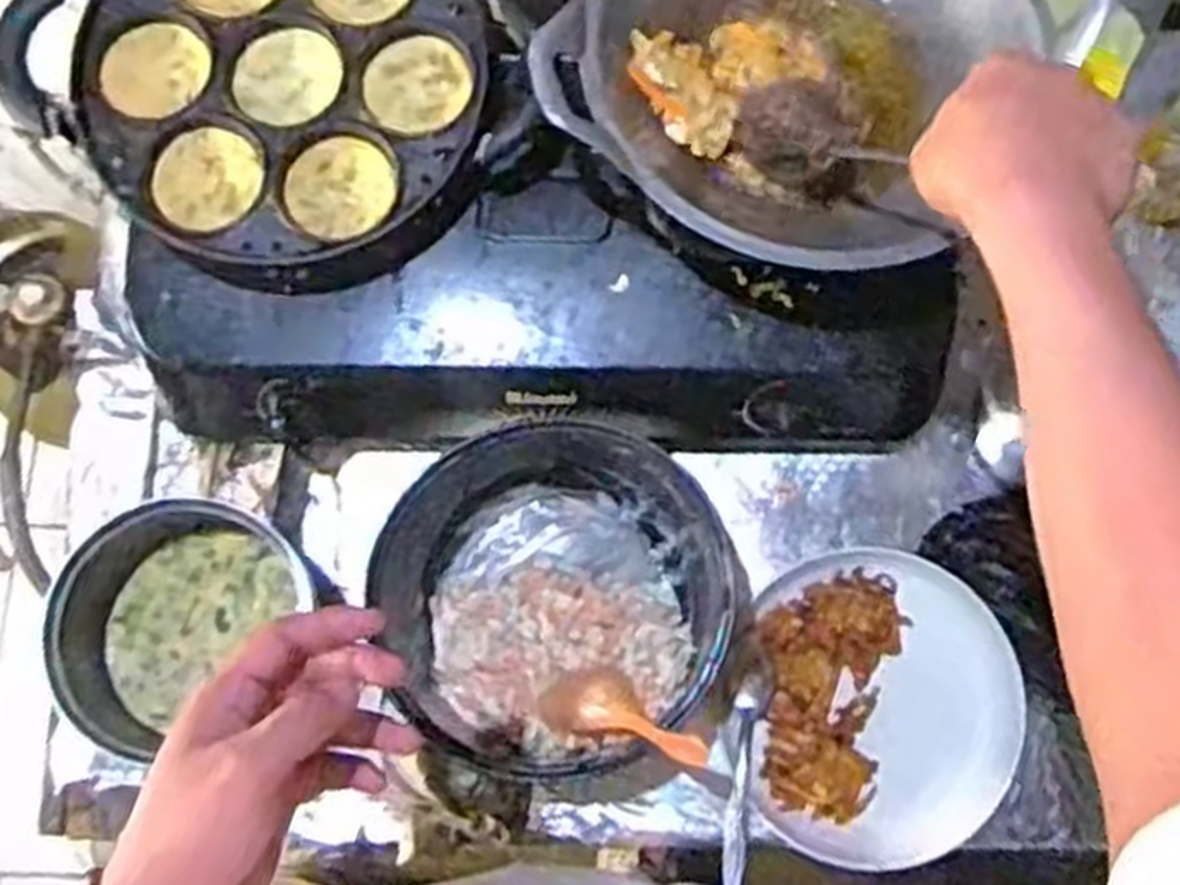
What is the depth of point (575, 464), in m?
0.818
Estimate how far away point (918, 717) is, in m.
0.879
